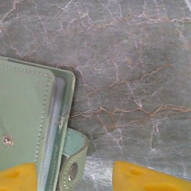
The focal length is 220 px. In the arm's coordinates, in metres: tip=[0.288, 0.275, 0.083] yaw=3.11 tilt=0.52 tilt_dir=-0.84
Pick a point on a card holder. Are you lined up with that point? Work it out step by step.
Card holder: at (12, 115)
Going straight down, the gripper lands at: (107, 131)
Error right in the picture ≈ -0.057 m
Error up in the picture ≈ 0.012 m
Picture right, in the arm's axes = (cos(yaw), sin(yaw)) = (cos(3.11), sin(3.11)) = (-1.000, 0.032)
Picture up, in the arm's axes = (-sin(yaw), cos(yaw)) = (-0.032, -1.000)
Move = error right × picture right + error up × picture up = -0.057 × (-1.000, 0.032) + 0.012 × (-0.032, -1.000) = (0.057, -0.014) m
Goal = tip + move = (0.288, 0.275) + (0.057, -0.014) = (0.345, 0.261) m
Length of the move = √(0.057² + (-0.014)²) = 0.059 m
Lined up (within 0.02 m)? 0.059 ≥ 0.02, so no
